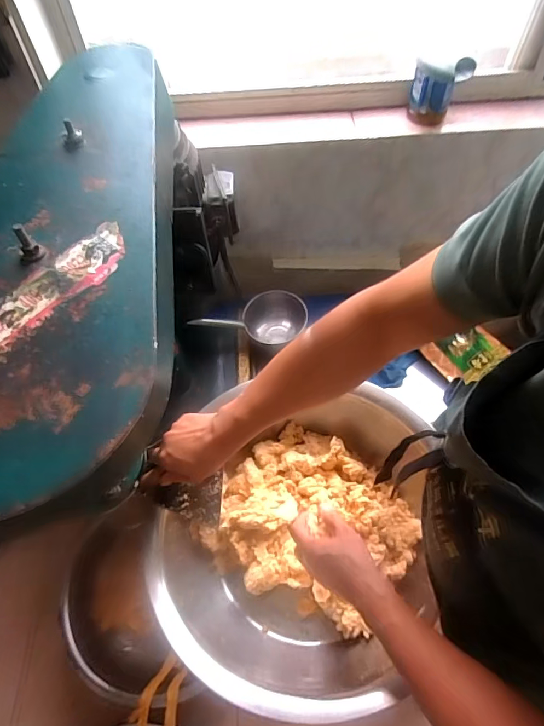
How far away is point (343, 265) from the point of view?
118.6 cm

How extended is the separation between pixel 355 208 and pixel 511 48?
0.530 metres

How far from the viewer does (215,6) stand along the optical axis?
73.0cm

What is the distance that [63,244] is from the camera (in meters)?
0.483

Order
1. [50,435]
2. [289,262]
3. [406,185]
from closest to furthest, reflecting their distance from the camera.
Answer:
[50,435] → [406,185] → [289,262]

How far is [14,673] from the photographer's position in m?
1.285

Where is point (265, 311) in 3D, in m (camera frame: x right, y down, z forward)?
(-0.017, -0.137, 1.168)

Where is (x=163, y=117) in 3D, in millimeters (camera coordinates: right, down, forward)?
(-176, -396, 707)

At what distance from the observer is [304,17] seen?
80.0 cm

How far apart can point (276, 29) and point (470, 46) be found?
50.7cm

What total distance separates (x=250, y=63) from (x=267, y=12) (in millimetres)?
155

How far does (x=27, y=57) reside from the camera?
2.507 feet

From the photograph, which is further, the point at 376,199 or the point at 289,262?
the point at 289,262

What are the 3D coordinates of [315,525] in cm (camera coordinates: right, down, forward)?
(5.9, 21.9, 58.9)

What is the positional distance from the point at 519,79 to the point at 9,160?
3.401 feet

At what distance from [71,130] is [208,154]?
40.6 cm

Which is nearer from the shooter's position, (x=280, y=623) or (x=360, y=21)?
(x=280, y=623)

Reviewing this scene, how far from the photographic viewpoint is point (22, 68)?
77.7 centimetres

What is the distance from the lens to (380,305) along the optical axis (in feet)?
1.442

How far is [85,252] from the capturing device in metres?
0.476

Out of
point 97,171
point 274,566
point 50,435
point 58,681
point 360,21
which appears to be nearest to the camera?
point 50,435

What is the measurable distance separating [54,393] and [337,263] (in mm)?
925

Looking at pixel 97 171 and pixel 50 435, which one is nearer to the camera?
pixel 50 435
